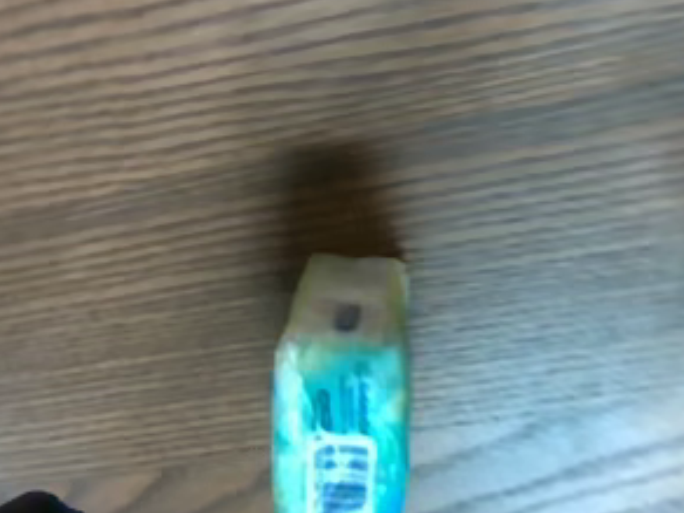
Determine the distance from the surface at 141,359 to the surface at 50,406.
1. 38 millimetres
2. 67 millimetres
1. 38 millimetres
Depth estimate for the surface at 488,167, please.
1. 100 millimetres
2. 196 millimetres
3. 51 millimetres
4. 383 millimetres
2. 196 millimetres
What's the camera's distance to the surface at 19,83?
1. 150 millimetres
2. 212 millimetres
2. 212 millimetres
At what distance from the camera does the surface at 317,254 appear?
1. 367 millimetres
2. 213 millimetres
2. 213 millimetres
which of the surface at 50,406 and the surface at 144,62 does the camera see from farther away
1. the surface at 144,62
2. the surface at 50,406
2. the surface at 50,406
What's the camera depth reading for the surface at 141,359?
1. 52 millimetres
2. 507 millimetres
3. 112 millimetres
4. 238 millimetres
4. 238 millimetres
What depth would a depth sensor at the camera report for the surface at 230,434?
1. 775 millimetres
2. 243 millimetres
3. 434 millimetres
4. 1385 millimetres
2. 243 millimetres
